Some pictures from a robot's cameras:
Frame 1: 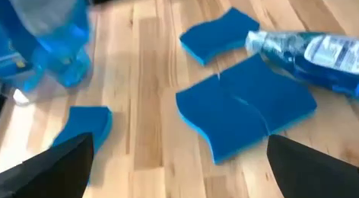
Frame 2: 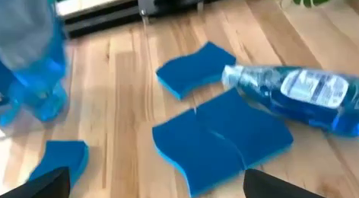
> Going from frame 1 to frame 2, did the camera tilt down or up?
up
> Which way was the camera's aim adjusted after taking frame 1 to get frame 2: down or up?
up
